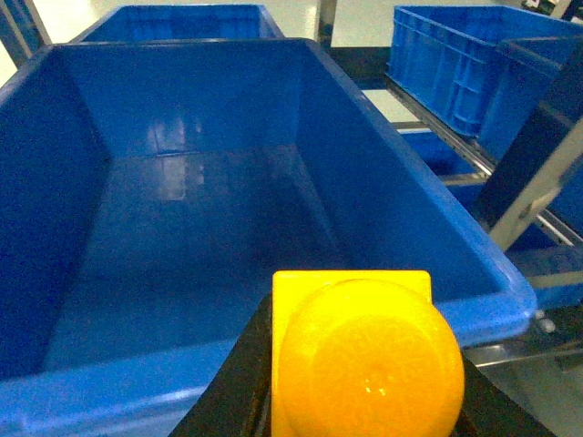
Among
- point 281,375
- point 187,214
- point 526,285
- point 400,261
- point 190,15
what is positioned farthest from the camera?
point 190,15

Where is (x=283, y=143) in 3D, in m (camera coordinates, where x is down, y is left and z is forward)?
(-0.141, 0.021, 0.622)

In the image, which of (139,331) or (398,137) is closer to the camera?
(398,137)

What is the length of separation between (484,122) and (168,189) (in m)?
0.537

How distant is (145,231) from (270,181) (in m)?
0.188

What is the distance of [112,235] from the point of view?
0.455 m

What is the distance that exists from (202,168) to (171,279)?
0.217 metres

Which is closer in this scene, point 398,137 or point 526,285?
point 526,285

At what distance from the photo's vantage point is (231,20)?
880 mm

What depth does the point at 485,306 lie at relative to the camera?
18.1cm

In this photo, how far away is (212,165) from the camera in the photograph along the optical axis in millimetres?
575

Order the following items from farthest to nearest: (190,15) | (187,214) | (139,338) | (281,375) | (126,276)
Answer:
1. (190,15)
2. (187,214)
3. (126,276)
4. (139,338)
5. (281,375)

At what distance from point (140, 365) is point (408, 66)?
2.998ft

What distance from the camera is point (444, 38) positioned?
709mm

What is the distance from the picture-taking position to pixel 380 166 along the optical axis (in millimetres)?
320

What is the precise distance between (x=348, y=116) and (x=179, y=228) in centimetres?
24.9

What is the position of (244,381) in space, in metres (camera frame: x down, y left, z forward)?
(0.028, 0.009, 0.066)

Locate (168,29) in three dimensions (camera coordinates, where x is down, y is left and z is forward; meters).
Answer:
(-0.470, 0.304, 0.872)

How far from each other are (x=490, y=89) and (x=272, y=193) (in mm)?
432

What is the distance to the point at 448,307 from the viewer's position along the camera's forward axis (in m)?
0.181

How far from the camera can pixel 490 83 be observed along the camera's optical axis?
624 mm

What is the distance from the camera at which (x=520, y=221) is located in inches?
13.30
